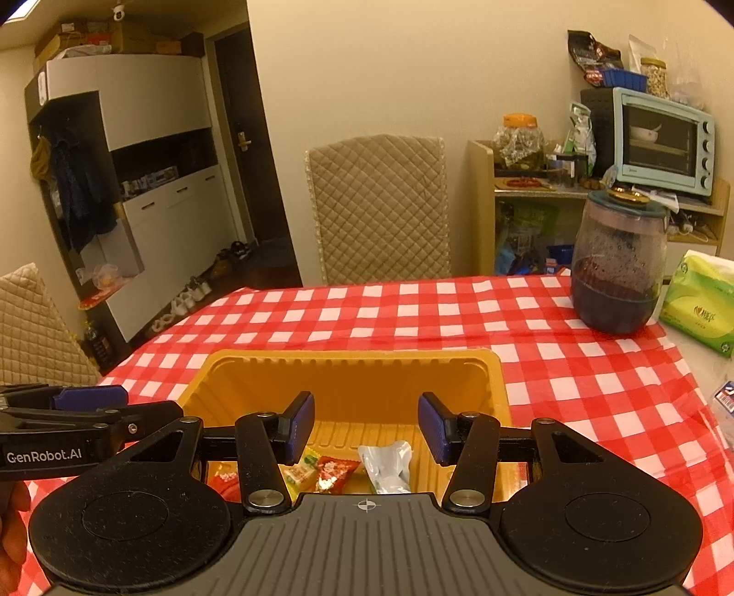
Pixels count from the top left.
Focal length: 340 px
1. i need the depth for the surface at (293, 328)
Approx. 18.1 inches
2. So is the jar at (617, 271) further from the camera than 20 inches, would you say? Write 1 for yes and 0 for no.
0
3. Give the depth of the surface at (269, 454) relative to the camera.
Approx. 2.9 inches
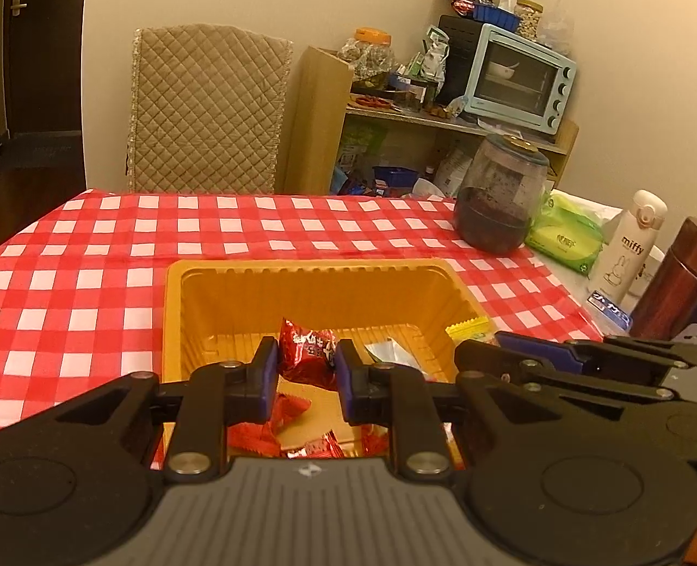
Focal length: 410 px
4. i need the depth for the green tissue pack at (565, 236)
Approx. 24.1 inches
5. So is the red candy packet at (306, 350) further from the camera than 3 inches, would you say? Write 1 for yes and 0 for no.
1
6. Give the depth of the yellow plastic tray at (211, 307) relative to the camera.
Approx. 13.2 inches
